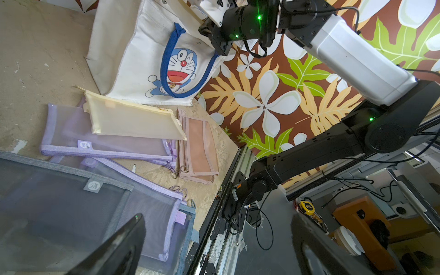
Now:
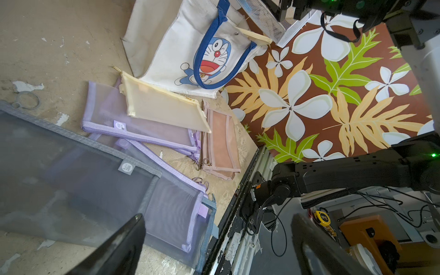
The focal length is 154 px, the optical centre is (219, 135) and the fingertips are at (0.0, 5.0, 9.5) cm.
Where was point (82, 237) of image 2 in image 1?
[47, 264]
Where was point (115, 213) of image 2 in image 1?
[83, 234]
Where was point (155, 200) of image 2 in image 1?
[127, 215]
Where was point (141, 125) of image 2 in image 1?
[110, 141]
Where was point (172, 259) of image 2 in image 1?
[151, 271]
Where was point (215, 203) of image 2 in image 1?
[194, 208]
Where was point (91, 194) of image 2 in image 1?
[55, 218]
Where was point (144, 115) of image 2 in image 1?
[112, 131]
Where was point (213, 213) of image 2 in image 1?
[192, 219]
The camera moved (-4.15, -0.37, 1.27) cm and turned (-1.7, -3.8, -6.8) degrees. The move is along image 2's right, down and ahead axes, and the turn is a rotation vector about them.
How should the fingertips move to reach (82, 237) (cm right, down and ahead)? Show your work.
In image 1: (47, 264)
Lens distortion: small
Without the rotation = (47, 264) rotated by (1.7, 3.8, 6.8) degrees = (59, 229)
Disparity in x = 59 - 82 = -23 px
Pixels from centre = 59 - 219 = -160 px
Depth = (focal length * move right - pixels from centre * move ahead) / disparity = (154 * (-4.15) - (-160) * 1.27) / (-23) = (-639.1 - (-203.2)) / (-23) = -435.9 / (-23) = 19.0 cm
Right of the camera ~ -16.9 cm
Down from the camera ~ 11.8 cm
From the fingertips = (right, down, depth) - fingertips = (-16.9, 11.8, 19.0) - (0.0, 5.0, 9.5) = (-16.9, 6.8, 9.5) cm
Is that point where the fingertips would close? no
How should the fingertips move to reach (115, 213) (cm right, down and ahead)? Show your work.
In image 1: (83, 234)
Lens distortion: small
Without the rotation = (83, 234) rotated by (1.7, 3.8, 6.8) degrees = (93, 208)
Disparity in x = 93 - 115 = -22 px
Pixels from centre = 93 - 219 = -126 px
Depth = (focal length * move right - pixels from centre * move ahead) / disparity = (154 * (-4.15) - (-126) * 1.27) / (-22) = (-639.1 - (-160.02)) / (-22) = -479.08 / (-22) = 21.8 cm
Right of the camera ~ -14.7 cm
Down from the camera ~ 10.4 cm
From the fingertips = (right, down, depth) - fingertips = (-14.7, 10.4, 21.8) - (0.0, 5.0, 9.5) = (-14.7, 5.4, 12.3) cm
Is that point where the fingertips would close? no
